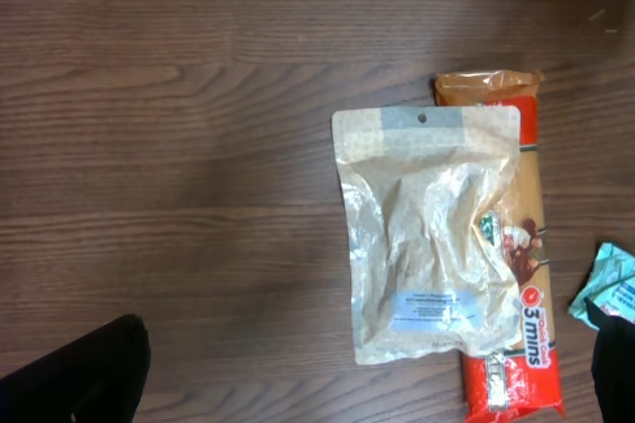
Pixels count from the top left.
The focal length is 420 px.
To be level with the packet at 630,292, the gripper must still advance 9.6 inches.
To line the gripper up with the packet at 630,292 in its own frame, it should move 9.9 inches to the right and 7.4 inches down.
